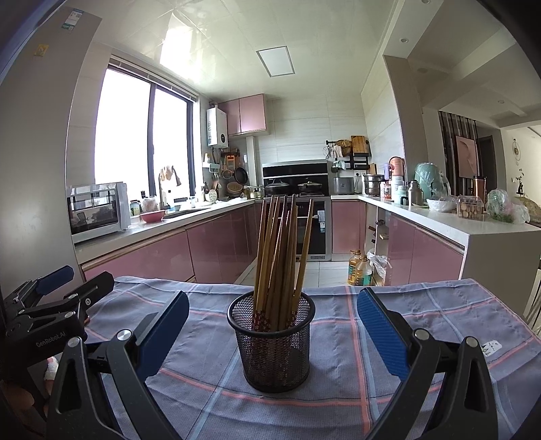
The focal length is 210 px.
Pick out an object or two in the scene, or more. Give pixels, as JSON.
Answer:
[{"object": "black mesh holder", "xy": [273, 349]}, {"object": "white tag", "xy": [490, 349]}]

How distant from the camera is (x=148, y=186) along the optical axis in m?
1.643

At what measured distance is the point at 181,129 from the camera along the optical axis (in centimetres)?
210.9

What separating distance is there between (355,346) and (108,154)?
180.3 centimetres

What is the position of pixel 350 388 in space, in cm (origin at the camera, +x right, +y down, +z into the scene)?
(8.8, 17.0, 17.2)

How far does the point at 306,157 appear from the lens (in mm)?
2758

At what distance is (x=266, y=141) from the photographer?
2829 millimetres

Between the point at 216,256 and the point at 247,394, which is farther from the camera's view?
the point at 216,256

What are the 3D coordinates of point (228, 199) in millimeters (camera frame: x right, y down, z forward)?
(-585, -471, 2736)

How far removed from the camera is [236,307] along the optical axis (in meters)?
0.216

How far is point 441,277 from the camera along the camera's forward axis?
0.549m

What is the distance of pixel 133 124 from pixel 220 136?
1.293m

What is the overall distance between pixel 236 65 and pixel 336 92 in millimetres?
1512

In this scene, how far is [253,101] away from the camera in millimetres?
2465

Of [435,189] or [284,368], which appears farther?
[435,189]

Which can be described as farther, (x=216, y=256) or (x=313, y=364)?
(x=216, y=256)

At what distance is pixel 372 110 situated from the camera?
79.72 inches

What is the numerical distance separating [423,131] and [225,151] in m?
2.512
